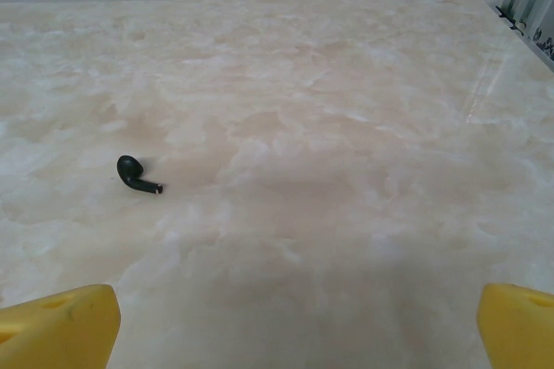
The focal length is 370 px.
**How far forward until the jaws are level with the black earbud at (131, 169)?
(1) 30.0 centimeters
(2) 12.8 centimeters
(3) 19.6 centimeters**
(2)

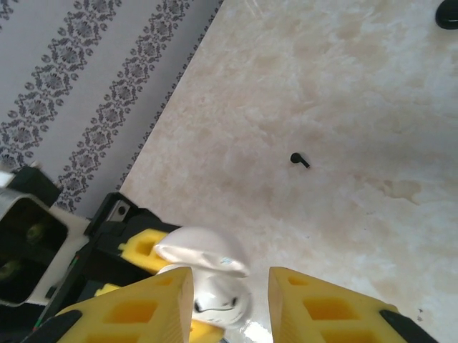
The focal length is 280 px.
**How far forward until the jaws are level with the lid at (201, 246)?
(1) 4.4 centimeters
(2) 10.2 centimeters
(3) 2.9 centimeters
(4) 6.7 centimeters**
(3)

